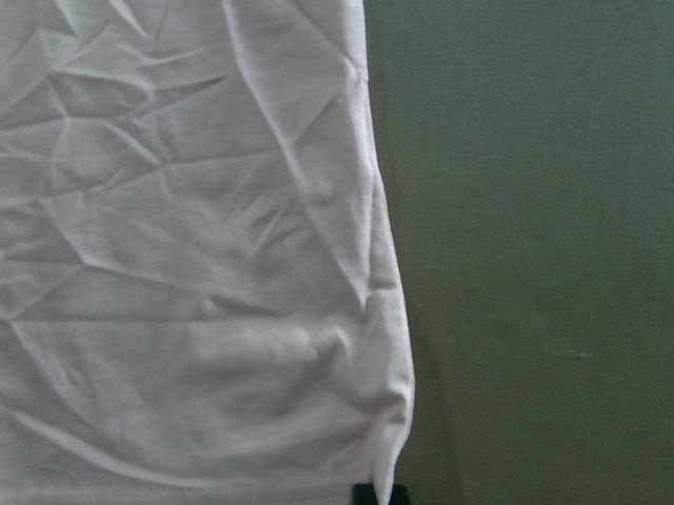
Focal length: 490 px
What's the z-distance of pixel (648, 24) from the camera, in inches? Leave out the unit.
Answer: 6.1
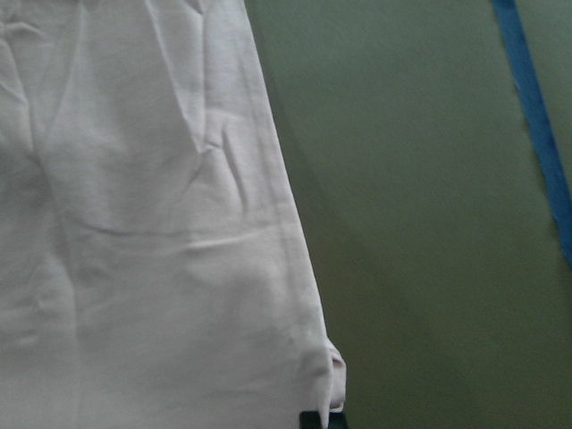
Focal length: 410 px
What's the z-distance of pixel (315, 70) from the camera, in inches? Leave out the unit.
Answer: 7.7
